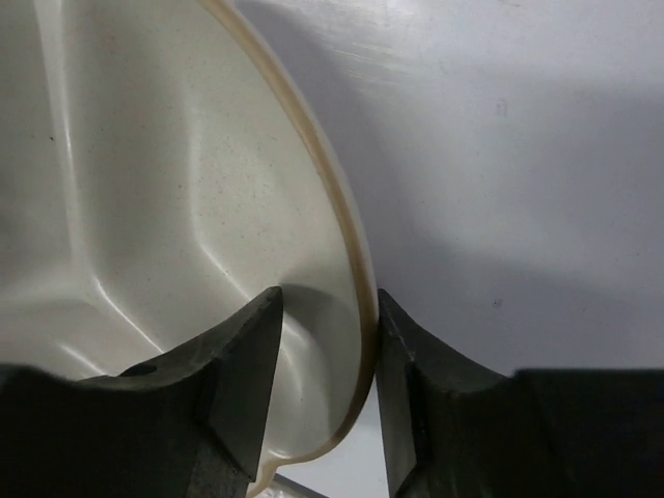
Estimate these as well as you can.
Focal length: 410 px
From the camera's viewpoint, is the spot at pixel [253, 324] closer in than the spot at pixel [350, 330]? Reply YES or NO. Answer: YES
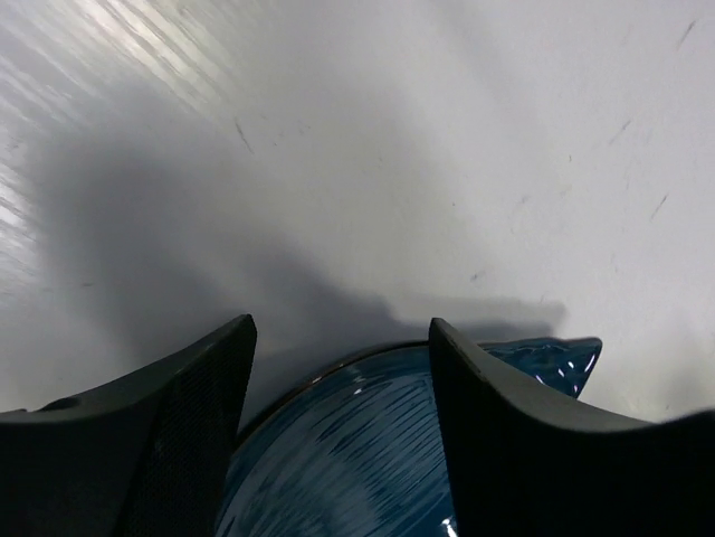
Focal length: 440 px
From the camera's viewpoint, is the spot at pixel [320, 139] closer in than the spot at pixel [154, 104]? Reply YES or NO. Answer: NO
